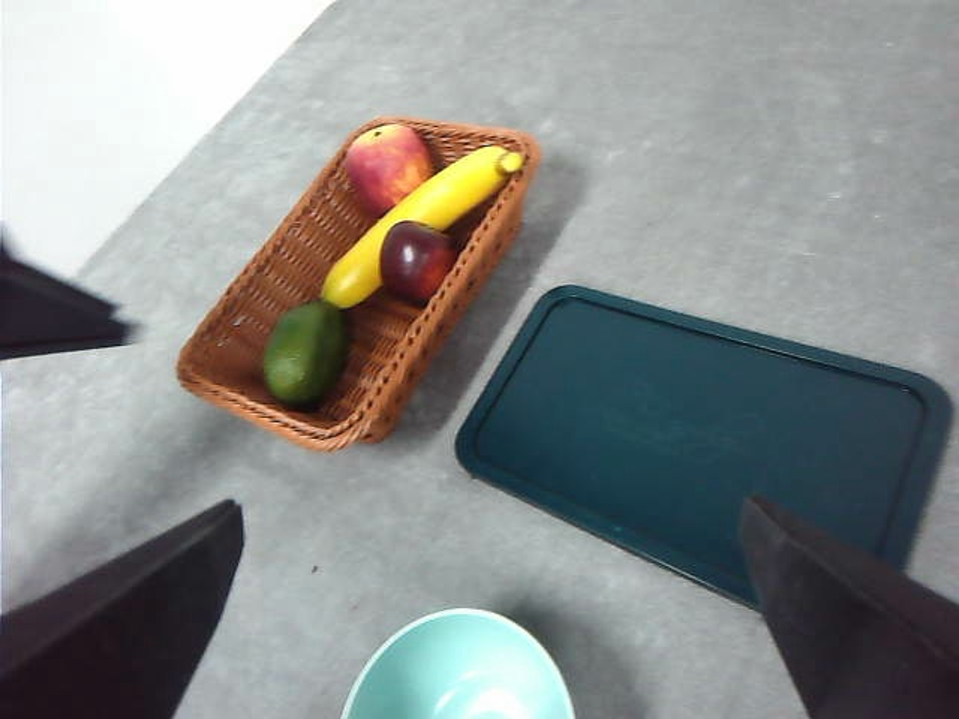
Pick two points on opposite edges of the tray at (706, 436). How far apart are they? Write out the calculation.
Physical size ≈ 26.8 cm
Opposite edges: (478, 399), (921, 512)
Size in the image = √((921 - 478)² + (512 - 399)²) = 457 px
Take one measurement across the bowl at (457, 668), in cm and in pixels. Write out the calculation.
Physical size ≈ 9.5 cm
Opposite edges: (367, 663), (553, 663)
Size in the image = 553 - 367 = 186 px
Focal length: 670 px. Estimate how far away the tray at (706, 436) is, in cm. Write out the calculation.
Depth = focal length · physical size / size in the image = 670 · 26.8 / 457 = 39.3 cm
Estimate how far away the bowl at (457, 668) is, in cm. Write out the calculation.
Depth = focal length · physical size / size in the image = 670 · 9.5 / 186 = 34.2 cm
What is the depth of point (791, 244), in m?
0.47
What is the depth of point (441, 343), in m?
0.51
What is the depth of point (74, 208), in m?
0.73
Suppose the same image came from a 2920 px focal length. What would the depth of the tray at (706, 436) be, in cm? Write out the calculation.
Depth = focal length · physical size / size in the image = 2920 · 26.8 / 457 = 171.2 cm
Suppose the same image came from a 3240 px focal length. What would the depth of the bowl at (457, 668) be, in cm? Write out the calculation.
Depth = focal length · physical size / size in the image = 3240 · 9.5 / 186 = 165.5 cm
